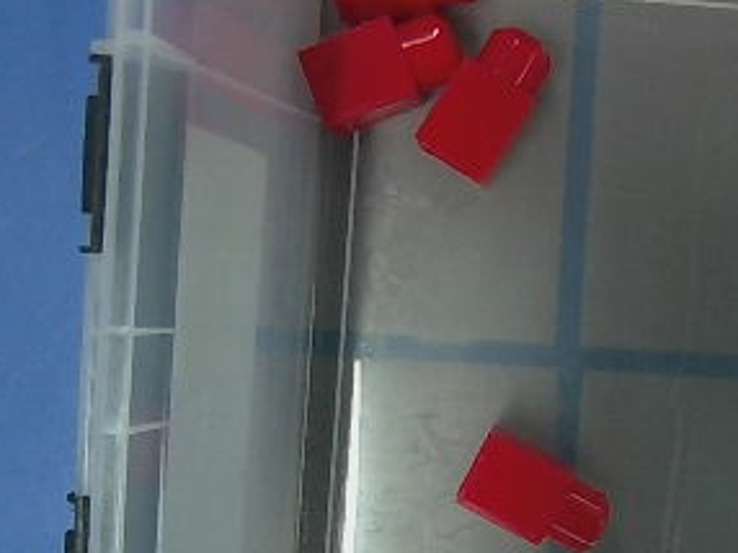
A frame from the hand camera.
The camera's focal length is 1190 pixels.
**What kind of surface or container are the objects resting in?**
They are in a clear plastic bin with a greyish bottom crossed by blue lines.

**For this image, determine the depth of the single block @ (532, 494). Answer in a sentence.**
In this image, the depth of the single block @ (532, 494) is roughly 44.7 cm.

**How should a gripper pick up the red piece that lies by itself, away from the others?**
Turn the gripper to match the piece's tilt and close it on the flat opposite sides of its wider body.

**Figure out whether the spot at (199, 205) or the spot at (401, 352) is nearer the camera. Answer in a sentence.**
Measured from the camera, the closer of the spot at (401, 352) and the spot at (199, 205) is the spot at (199, 205).

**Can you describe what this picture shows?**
Several glossy red block-like pieces with narrower rounded ends lie in a clear plastic bin with dark latches, with a blue surface visible outside it.

